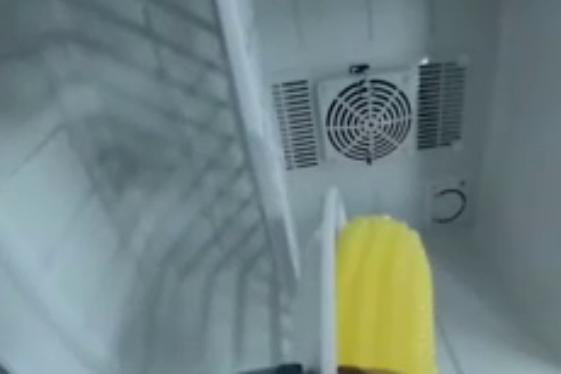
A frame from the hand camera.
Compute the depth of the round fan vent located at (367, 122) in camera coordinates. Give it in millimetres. Approximately 333 mm
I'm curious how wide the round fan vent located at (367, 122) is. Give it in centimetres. Approximately 8.1 cm
